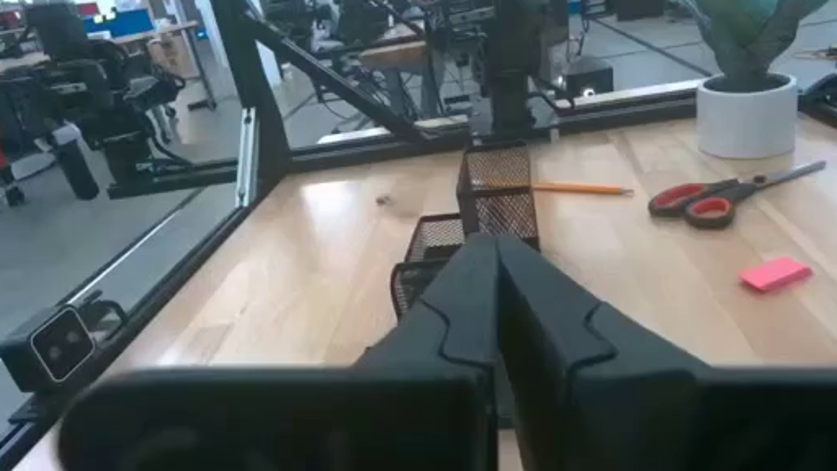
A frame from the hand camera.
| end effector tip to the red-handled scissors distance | 43.6cm. |
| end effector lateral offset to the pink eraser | 22.6cm to the right. |
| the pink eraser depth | 37.5cm. |
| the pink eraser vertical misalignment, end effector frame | 13.9cm down. |
